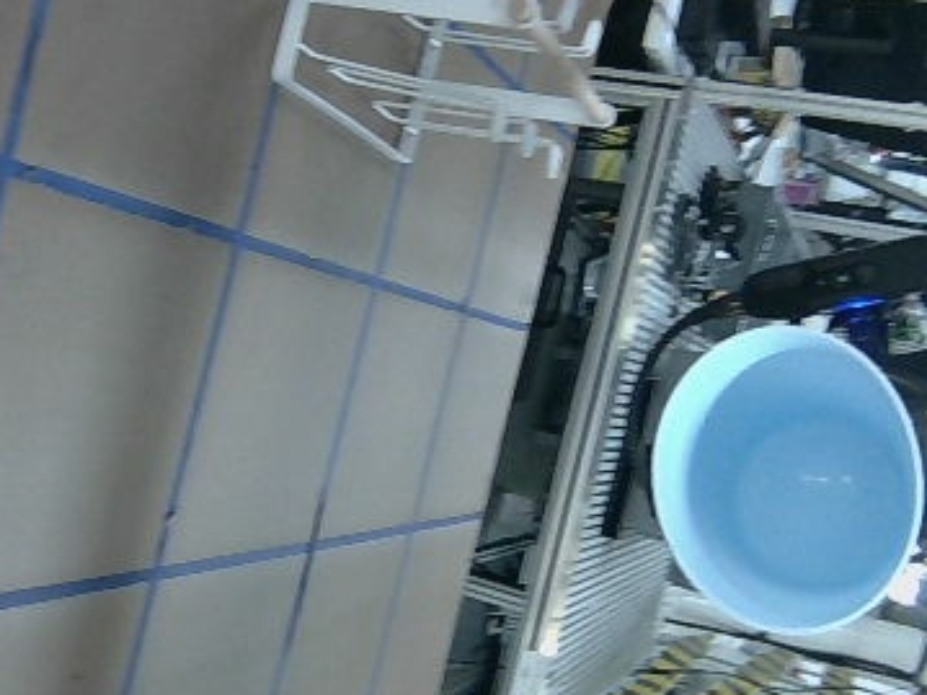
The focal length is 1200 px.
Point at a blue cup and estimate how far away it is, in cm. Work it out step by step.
Pixel: (786, 458)
Edge pixels: (651, 479), (923, 479)
Apparent size = 923 - 651 = 272 px
Actual size ~ 8.9 cm
Distance from the camera = focal length * actual size / apparent size = 1200 * 8.9 / 272 = 39.3 cm
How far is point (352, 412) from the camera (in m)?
1.070
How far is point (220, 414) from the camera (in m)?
0.863
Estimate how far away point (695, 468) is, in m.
0.425
